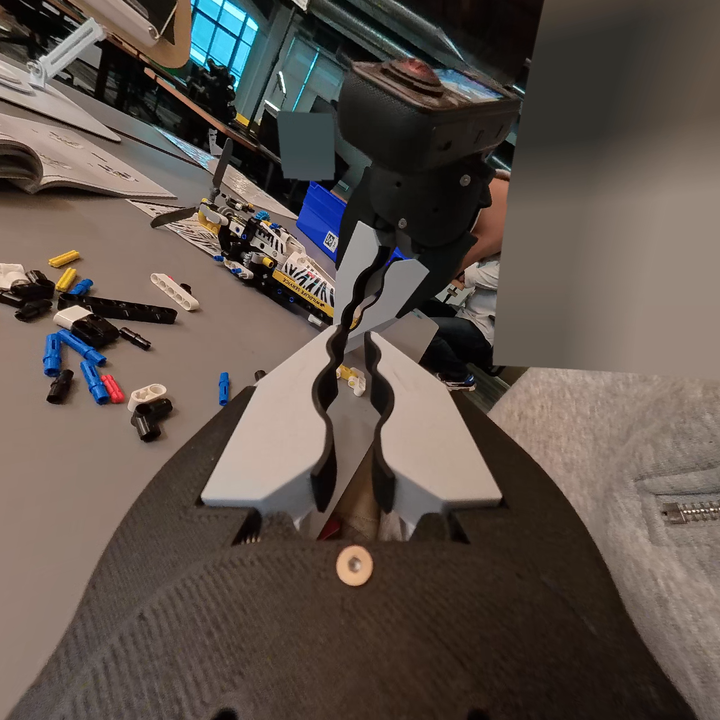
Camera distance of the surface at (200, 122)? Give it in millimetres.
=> 2080 mm.
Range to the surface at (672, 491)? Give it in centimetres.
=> 14.2 cm.
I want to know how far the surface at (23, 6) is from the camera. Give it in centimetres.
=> 284.0 cm.
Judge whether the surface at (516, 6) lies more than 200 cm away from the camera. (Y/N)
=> Y.
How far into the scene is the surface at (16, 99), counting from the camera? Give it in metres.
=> 0.327 m.
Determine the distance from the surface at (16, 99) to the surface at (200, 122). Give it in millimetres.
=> 2329 mm.
